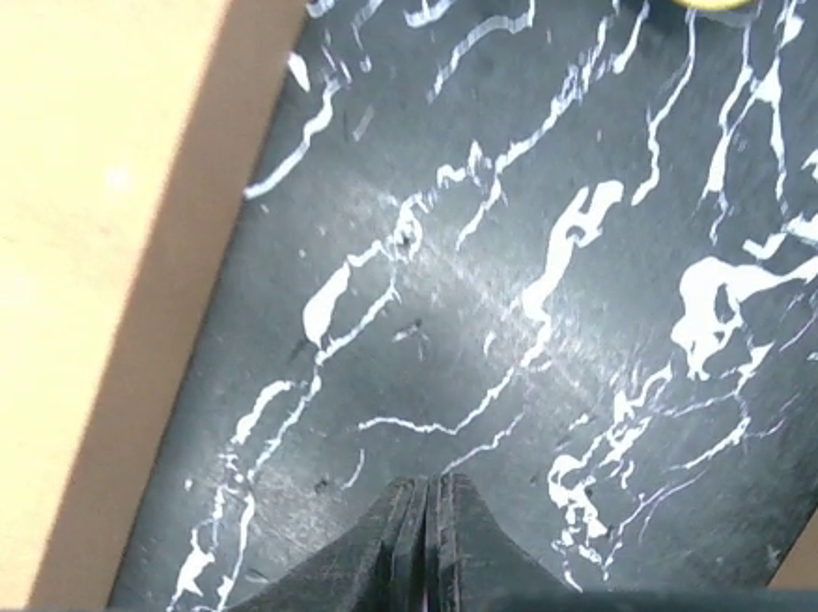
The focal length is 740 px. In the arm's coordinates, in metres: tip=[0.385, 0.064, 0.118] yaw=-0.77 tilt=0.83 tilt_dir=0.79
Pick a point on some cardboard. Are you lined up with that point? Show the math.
Cardboard: at (71, 99)
Spot straight below the gripper: (424, 486)
Error right in the picture ≈ -0.085 m
Error up in the picture ≈ 0.088 m
Picture right, in the arm's axes = (cos(yaw), sin(yaw)) = (cos(-0.77), sin(-0.77)) = (0.718, -0.696)
Picture up, in the arm's axes = (-sin(yaw), cos(yaw)) = (0.696, 0.718)
Move = error right × picture right + error up × picture up = -0.085 × (0.718, -0.696) + 0.088 × (0.696, 0.718) = (0.000, 0.122) m
Target = tip + move = (0.385, 0.064) + (0.000, 0.122) = (0.385, 0.186) m
Length of the move = √(0.000² + 0.122²) = 0.122 m
Lined up (within 0.02 m)? 0.122 ≥ 0.02, so no
